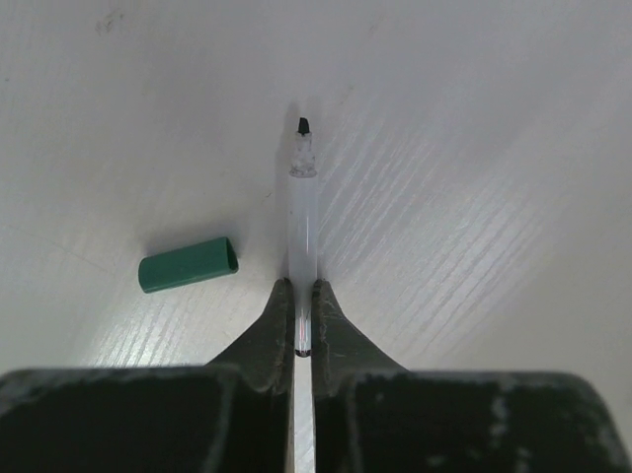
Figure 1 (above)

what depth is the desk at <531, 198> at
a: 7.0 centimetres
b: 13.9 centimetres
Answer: b: 13.9 centimetres
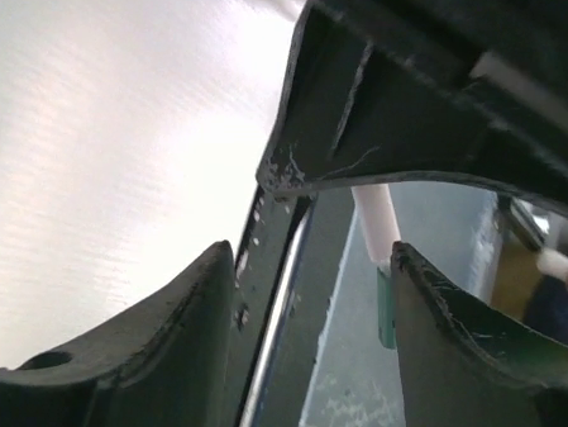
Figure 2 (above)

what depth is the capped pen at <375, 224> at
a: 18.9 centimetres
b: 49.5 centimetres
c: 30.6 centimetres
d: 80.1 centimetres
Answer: a: 18.9 centimetres
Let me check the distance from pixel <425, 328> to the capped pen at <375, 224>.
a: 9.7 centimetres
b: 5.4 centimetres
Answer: a: 9.7 centimetres
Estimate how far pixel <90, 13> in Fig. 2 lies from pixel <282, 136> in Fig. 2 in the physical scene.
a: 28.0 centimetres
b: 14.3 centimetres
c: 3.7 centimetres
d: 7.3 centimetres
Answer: b: 14.3 centimetres
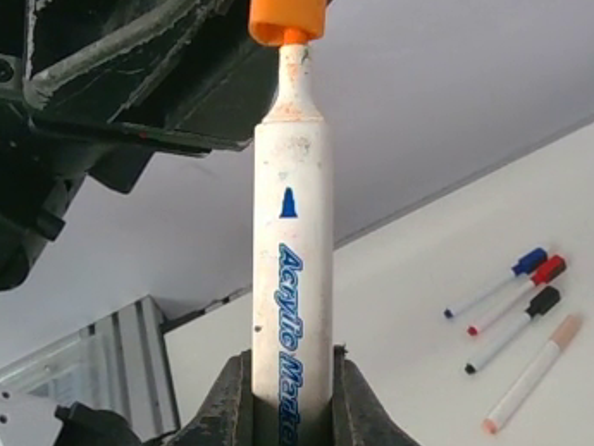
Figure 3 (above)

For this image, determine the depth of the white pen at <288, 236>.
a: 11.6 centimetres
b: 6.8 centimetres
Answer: a: 11.6 centimetres
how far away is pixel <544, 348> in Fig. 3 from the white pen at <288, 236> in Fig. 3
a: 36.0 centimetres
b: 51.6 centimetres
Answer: b: 51.6 centimetres
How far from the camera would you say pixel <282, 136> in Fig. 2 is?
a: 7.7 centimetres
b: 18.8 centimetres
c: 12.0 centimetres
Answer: b: 18.8 centimetres
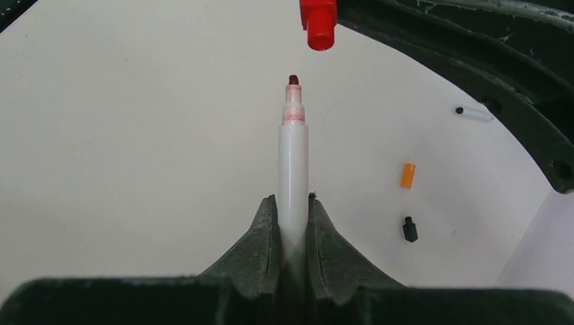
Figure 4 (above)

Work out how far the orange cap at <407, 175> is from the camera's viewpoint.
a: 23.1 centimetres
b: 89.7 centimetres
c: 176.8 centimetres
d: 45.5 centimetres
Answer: d: 45.5 centimetres
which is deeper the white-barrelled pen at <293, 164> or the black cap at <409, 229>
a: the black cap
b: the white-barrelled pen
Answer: a: the black cap
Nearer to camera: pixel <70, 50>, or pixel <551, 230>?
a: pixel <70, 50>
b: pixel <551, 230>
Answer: a: pixel <70, 50>
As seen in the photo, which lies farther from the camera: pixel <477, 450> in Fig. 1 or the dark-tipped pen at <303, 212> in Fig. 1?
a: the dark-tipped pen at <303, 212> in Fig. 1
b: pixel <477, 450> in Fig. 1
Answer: a: the dark-tipped pen at <303, 212> in Fig. 1
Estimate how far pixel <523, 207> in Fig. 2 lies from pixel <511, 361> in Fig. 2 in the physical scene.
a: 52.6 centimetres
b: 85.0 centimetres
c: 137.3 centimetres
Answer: b: 85.0 centimetres
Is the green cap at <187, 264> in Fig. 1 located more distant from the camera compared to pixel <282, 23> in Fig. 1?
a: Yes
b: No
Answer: a: Yes
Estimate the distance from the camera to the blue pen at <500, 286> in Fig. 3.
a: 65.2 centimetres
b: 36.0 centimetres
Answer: a: 65.2 centimetres
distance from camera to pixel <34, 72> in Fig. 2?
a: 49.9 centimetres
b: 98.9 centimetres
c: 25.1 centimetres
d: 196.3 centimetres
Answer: c: 25.1 centimetres
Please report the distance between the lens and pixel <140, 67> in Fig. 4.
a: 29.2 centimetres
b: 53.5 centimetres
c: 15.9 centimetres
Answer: a: 29.2 centimetres
